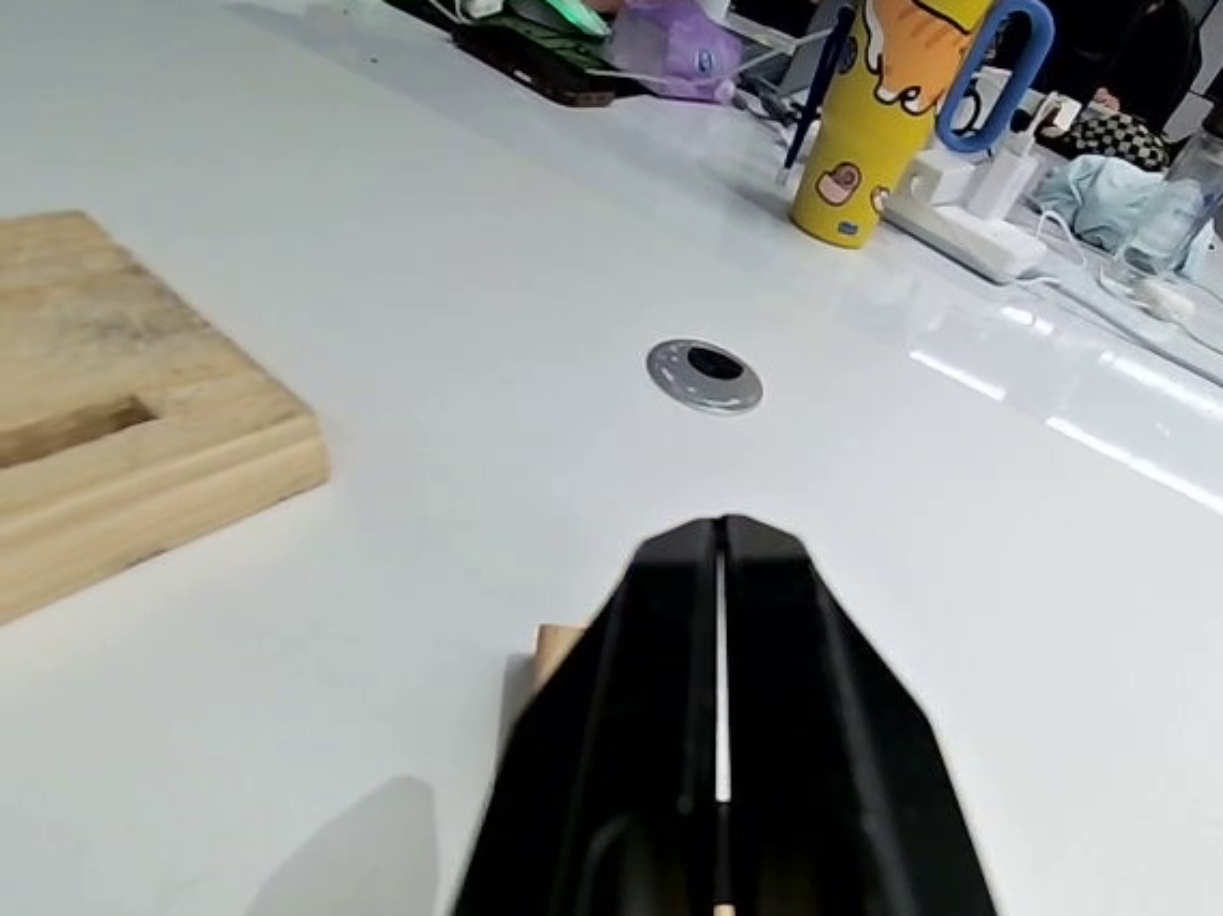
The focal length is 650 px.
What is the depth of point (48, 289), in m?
0.18
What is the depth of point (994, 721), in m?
0.21
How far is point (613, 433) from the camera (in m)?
0.26
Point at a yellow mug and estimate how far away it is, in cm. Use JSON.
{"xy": [914, 50], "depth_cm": 42.2}
